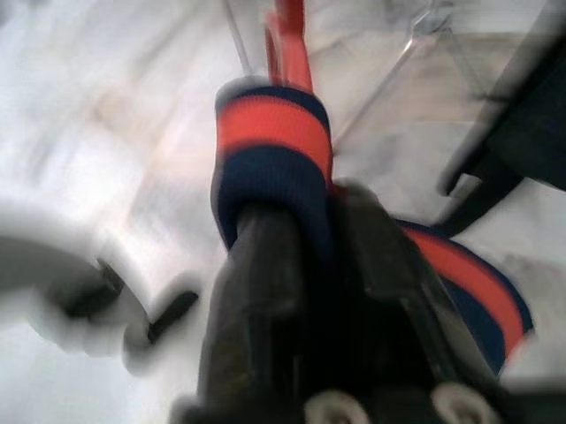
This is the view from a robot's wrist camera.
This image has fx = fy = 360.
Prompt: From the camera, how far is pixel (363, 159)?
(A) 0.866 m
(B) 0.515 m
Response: (A) 0.866 m

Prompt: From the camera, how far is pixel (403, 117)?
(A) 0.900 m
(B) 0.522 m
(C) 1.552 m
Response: (A) 0.900 m

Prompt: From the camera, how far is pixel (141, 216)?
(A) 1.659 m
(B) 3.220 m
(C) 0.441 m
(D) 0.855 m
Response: (D) 0.855 m

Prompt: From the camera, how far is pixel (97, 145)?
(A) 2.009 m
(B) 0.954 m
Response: (B) 0.954 m

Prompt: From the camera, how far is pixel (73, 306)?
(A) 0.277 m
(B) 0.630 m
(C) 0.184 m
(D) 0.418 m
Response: (D) 0.418 m

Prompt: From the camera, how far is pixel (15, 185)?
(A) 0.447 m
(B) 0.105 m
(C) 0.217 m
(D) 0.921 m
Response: (D) 0.921 m

